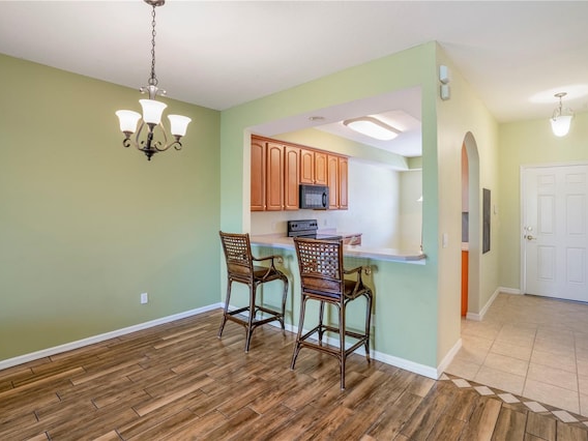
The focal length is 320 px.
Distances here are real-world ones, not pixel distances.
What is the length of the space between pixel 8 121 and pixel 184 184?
1.62 m

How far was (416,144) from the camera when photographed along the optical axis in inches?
232

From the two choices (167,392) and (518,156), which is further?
(518,156)

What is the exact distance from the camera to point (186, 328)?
356 cm

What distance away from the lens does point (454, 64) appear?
111 inches

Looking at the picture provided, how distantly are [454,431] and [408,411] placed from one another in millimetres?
285

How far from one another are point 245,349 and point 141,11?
2.76 m

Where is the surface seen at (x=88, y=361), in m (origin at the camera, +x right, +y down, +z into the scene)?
(-1.78, 1.23, 2.84)

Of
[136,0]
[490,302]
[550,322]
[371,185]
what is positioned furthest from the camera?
[371,185]

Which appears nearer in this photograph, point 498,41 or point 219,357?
point 498,41

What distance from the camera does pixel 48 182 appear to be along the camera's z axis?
2.94 m

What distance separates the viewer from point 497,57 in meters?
2.65

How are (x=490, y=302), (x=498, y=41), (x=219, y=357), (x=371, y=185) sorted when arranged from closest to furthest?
1. (x=498, y=41)
2. (x=219, y=357)
3. (x=490, y=302)
4. (x=371, y=185)

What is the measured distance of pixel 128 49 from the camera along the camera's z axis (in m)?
2.62

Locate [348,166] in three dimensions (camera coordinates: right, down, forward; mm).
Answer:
(1042, -1034, 6054)

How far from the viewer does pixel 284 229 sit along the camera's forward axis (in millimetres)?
4992

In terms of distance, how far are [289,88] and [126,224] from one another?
88.0 inches

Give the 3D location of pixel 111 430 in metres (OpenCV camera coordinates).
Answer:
(-1.10, 1.26, 1.96)

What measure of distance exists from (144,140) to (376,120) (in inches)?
112

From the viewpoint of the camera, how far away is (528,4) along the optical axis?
6.42ft

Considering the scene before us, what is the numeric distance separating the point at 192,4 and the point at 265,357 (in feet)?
8.97

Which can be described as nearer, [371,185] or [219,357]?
[219,357]

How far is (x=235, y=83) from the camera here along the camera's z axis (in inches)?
129
